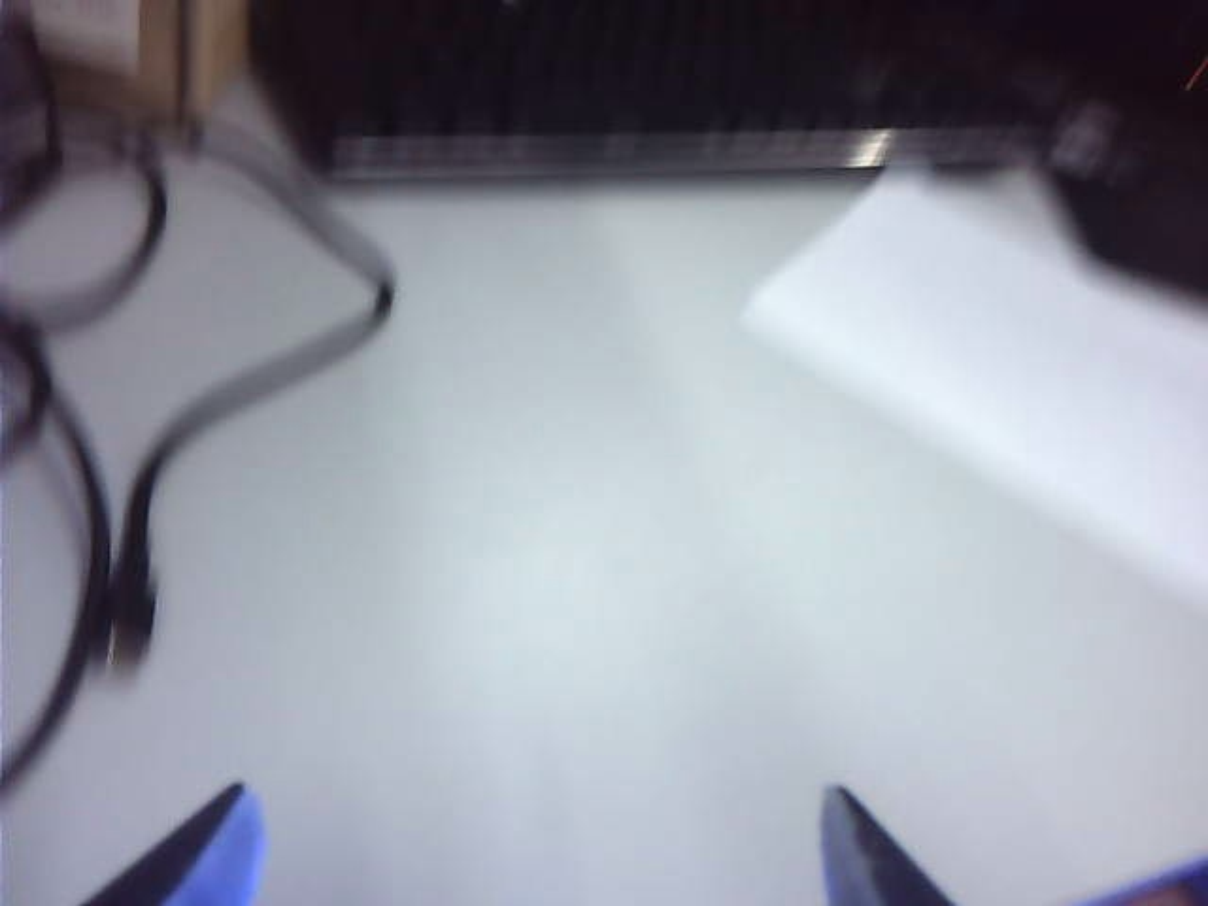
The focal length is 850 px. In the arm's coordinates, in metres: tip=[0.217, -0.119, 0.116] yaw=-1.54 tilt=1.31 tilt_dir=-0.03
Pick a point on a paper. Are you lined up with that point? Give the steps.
Paper: pixel (1001, 369)
Going straight down, the gripper lands: below the image
Offset right in the image ~ 0.203 m
Offset up in the image ~ 0.262 m
Image right, in the arm's axes = (cos(yaw), sin(yaw)) = (cos(-1.54), sin(-1.54)) = (0.031, -1.000)
Image up, in the arm's axes = (-sin(yaw), cos(yaw)) = (1.000, 0.031)
Move = offset right * image right + offset up * image up = 0.203 * (0.031, -1.000) + 0.262 * (1.000, 0.031) = (0.268, -0.195) m
Goal = tip + move = (0.217, -0.119) + (0.268, -0.195) = (0.485, -0.314) m
Distance to move = sqrt(0.268**2 + (-0.195)**2) = 0.331 m
Lined up (within 0.02 m)? 0.331 >= 0.02, so no
